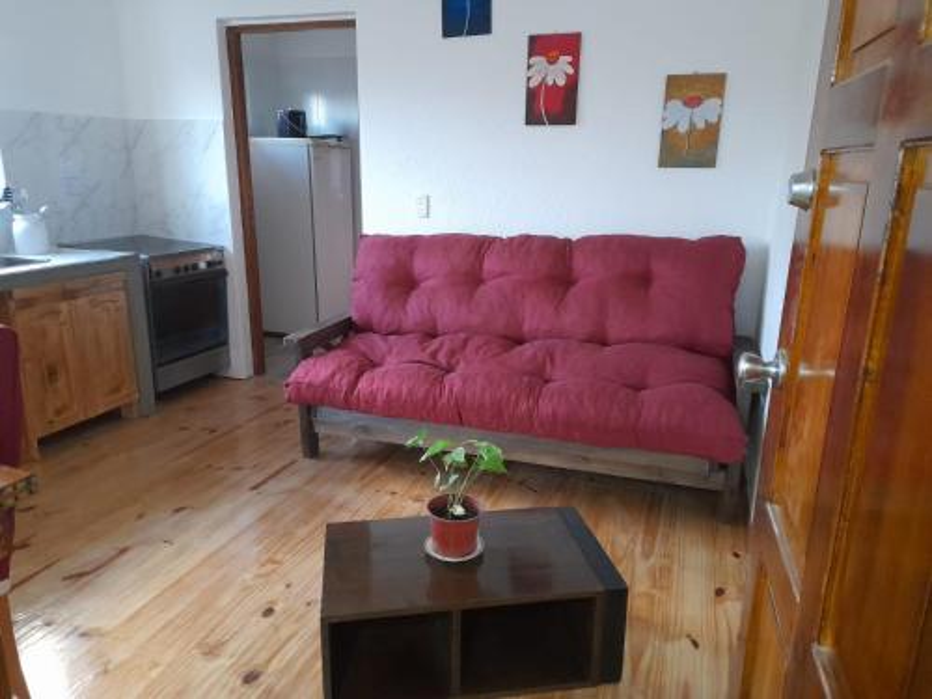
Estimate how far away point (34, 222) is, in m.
3.12
